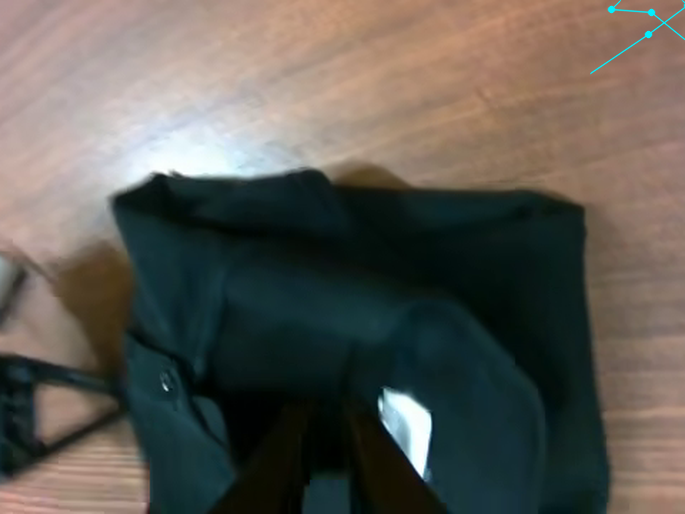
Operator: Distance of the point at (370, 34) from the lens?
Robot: ~19.8 centimetres
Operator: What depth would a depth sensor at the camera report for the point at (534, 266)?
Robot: ~17.9 centimetres
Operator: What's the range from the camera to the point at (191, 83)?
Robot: ~23.9 centimetres
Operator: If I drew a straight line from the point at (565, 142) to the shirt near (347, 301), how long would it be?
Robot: ~10.2 centimetres
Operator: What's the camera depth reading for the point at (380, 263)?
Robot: ~19.4 centimetres
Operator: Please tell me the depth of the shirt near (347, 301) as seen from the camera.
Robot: ~18.2 centimetres
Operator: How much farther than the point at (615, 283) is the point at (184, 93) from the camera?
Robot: ~6.7 centimetres
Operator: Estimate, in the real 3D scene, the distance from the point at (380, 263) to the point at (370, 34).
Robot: ~9.8 centimetres
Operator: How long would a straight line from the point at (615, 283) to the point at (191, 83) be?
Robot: ~21.7 centimetres
